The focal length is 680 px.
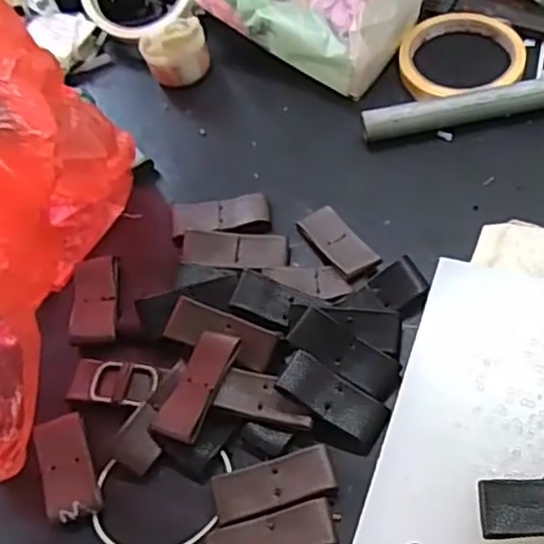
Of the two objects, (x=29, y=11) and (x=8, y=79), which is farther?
(x=29, y=11)

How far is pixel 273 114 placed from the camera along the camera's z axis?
52.4 cm

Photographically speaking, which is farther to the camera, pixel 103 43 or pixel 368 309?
pixel 103 43

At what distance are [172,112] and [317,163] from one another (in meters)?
0.12

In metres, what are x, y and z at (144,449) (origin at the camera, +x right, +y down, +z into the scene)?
(-0.066, 0.096, 0.373)

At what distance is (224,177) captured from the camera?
491 millimetres

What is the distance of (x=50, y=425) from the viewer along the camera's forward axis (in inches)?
15.37

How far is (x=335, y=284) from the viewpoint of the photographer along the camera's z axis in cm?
41.6

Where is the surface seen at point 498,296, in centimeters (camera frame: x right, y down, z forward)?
(12.0, 1.3, 34.6)

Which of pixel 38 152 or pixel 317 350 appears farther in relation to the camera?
pixel 317 350

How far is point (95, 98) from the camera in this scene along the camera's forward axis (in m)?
0.56

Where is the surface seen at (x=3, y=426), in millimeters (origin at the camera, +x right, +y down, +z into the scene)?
(-142, 85, 392)

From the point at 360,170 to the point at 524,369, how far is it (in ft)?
0.69

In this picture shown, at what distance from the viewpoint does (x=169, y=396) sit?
38.3 centimetres

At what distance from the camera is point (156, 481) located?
1.216 feet

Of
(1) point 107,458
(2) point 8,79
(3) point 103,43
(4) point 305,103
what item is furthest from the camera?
(3) point 103,43

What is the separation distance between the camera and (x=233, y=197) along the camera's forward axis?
0.48m

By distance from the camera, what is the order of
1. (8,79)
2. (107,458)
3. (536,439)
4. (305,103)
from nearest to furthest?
(536,439), (8,79), (107,458), (305,103)

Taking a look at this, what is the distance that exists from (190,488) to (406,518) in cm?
12.5

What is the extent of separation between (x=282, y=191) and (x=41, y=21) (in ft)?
0.84

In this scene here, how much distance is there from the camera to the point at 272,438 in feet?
1.20

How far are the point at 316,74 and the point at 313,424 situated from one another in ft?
0.92

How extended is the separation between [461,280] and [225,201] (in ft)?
0.59
